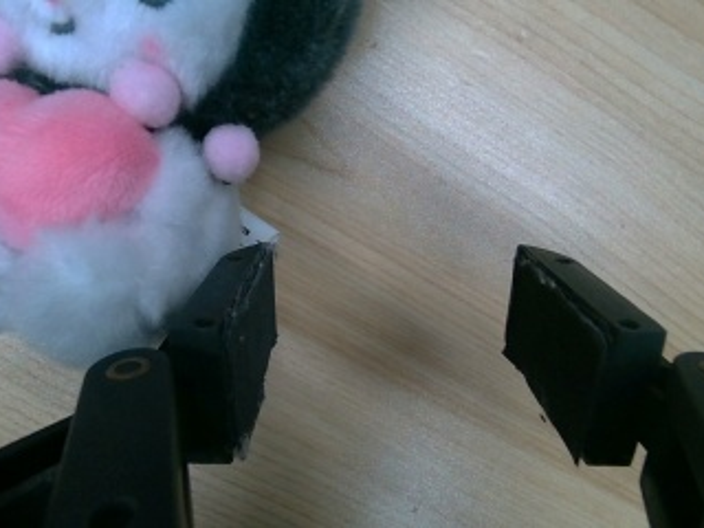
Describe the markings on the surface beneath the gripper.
It has fine, streaky wood grain lines running diagonally.
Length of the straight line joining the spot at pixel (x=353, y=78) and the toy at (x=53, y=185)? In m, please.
roughly 0.080 meters
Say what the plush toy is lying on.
a wooden surface
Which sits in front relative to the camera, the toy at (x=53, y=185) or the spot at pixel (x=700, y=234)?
the toy at (x=53, y=185)
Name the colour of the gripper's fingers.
black
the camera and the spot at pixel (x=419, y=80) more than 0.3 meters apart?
no
